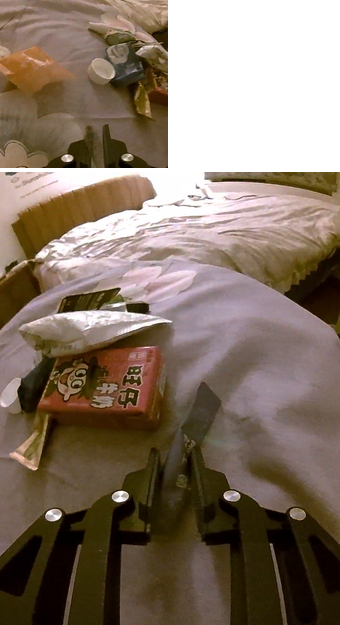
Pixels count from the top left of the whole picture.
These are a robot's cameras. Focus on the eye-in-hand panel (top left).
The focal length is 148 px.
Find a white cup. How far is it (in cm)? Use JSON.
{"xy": [102, 71], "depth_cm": 19.6}
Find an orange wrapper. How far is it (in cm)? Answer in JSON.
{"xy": [31, 69], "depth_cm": 13.6}
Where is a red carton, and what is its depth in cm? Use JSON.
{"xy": [167, 91], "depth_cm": 22.1}
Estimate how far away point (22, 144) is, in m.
0.11
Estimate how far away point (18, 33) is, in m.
0.17
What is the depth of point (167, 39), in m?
1.62
